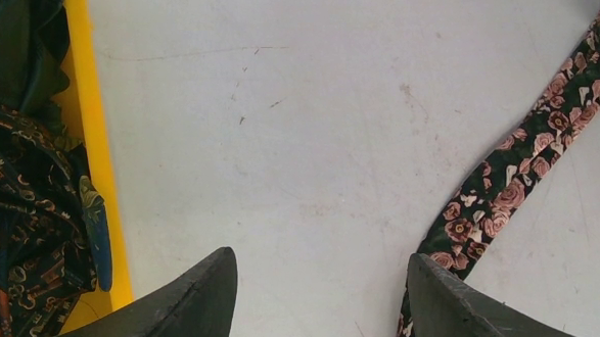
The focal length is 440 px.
Should the TCP slide left or right to align with the black rose-printed fabric necktie? -> right
Given the gripper's current pointing direction, how far ahead of the fingertips is the yellow tray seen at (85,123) in millimetres? Digits only. -> 125
How far is it, along the gripper's heading, from the fingertips to the black rose-printed fabric necktie in millimetres? Digits only. -> 180
Give me the side offset to the yellow tray, measured from the fingertips. Measure in millimetres. -> left: 140
